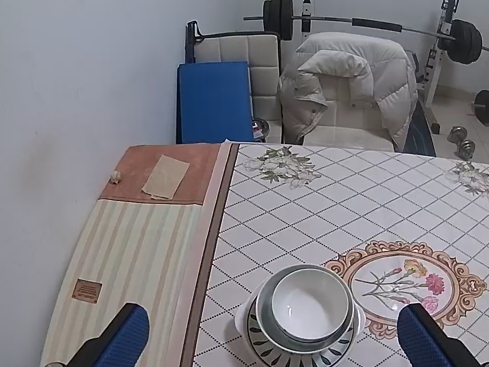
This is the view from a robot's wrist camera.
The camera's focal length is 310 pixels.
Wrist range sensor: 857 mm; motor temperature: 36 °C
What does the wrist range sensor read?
The wrist range sensor reads 857 mm.

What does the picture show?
A white bowl sits in a stack of dishes on a patterned tablecloth, with chairs and a barbell in the background.

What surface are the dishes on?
They are on a table covered with a white, floral, diamond-patterned cloth.

Would the white bowl at column 305, row 307 make it through a 60 mm-wide passage? True or false?
false

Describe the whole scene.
A table with a floral, diamond-patterned cover holds a stack of dishes topped by a white bowl, and a striped cloth lies on its left side. Behind it are chairs, one with a pale puffer jacket over it, along with a flat blue item. A barbell on a rack and some dumbbells are further back, and two dark gripper fingers show at the bottom of the view.

Taking depth into account, what's the distance between the object at column 267, row 298 and the white jacket at column 361, row 75? Reply in plain English.
approx 1038 mm

